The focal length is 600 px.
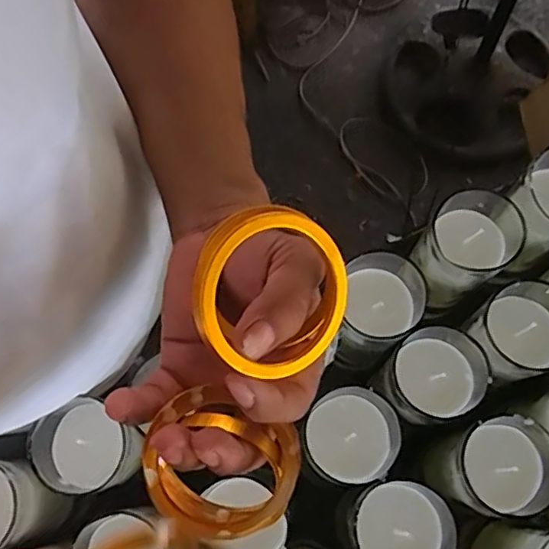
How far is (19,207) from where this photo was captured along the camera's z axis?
26.5 cm

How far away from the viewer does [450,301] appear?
1.913 ft

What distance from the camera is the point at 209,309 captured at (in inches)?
9.71

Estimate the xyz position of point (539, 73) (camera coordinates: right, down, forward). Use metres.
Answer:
(0.754, -0.573, 1.726)

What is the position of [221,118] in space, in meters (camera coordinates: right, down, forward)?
(-0.032, -0.095, 0.366)

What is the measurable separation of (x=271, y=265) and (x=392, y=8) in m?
1.814

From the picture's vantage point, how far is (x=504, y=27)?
1704 mm

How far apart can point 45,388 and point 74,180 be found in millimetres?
143

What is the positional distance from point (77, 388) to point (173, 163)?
0.169 m

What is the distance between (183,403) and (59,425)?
0.209 meters

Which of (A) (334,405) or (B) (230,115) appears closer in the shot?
(B) (230,115)

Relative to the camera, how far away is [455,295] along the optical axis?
1.896ft

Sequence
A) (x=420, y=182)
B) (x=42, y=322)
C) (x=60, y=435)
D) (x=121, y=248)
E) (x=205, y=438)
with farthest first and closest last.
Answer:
(x=420, y=182), (x=60, y=435), (x=121, y=248), (x=42, y=322), (x=205, y=438)

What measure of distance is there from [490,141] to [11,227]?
4.697 feet

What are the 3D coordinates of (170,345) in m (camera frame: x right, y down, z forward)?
(-0.056, 0.039, 0.321)

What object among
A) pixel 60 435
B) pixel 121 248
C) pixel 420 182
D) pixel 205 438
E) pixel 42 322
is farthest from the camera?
pixel 420 182

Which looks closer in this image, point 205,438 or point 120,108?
point 205,438

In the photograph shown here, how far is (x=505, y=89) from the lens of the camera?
1.636 meters

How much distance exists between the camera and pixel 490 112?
1.607 metres

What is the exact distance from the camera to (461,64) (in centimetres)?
167.8

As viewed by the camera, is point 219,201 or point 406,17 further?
point 406,17

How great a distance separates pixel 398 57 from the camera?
5.707 ft

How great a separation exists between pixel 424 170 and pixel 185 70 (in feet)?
4.174
